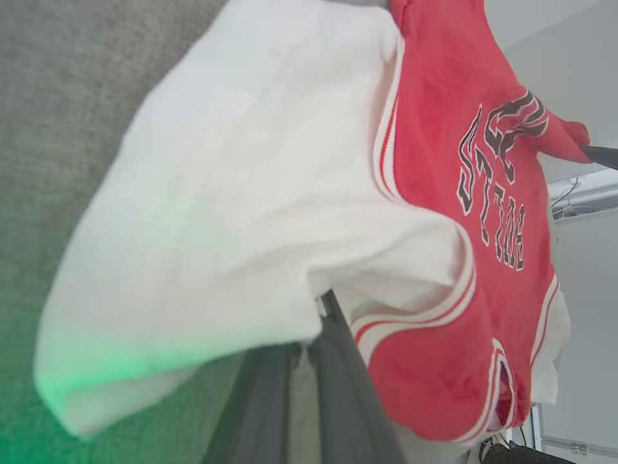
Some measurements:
distance from camera to the spot at 537,26: 0.566 metres
distance the spot at 176,17 to the spot at 14,144: 0.055 metres
farther target (the spot at 7,90, the spot at 531,51): the spot at 531,51
less depth (the spot at 176,17 vs the spot at 33,162): the spot at 33,162
the spot at 14,144 camera range: 0.065 metres
